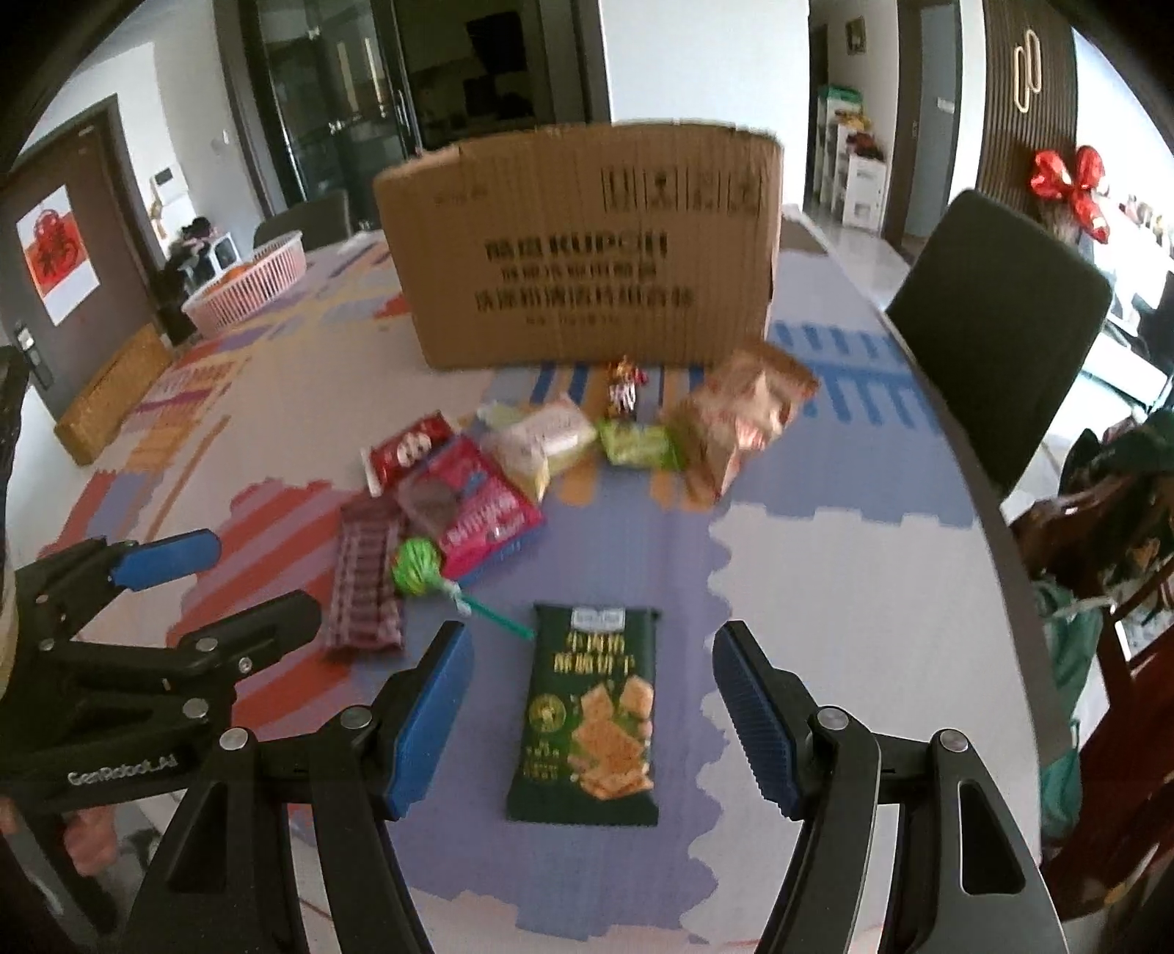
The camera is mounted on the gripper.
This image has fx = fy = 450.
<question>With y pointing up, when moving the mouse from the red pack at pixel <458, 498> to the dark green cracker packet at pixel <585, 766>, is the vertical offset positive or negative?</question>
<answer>negative</answer>
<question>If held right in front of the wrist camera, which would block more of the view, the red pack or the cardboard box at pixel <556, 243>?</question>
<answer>the cardboard box</answer>
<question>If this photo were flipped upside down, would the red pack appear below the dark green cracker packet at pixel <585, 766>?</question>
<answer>yes</answer>
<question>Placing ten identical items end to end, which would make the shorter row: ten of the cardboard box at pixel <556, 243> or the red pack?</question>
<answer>the red pack</answer>
